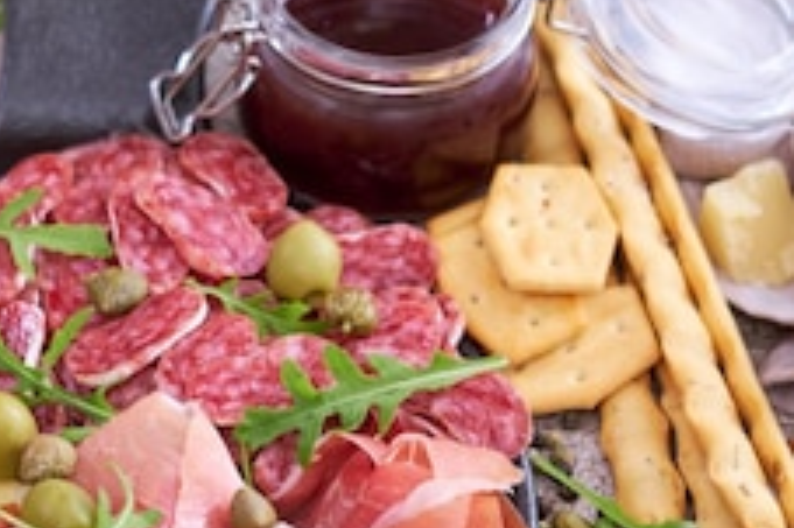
**how far is the antipasto platter @ 148,473 from the cracker @ 498,298 in real life
Reply in plain English.**
They're about 12.9 centimeters apart.

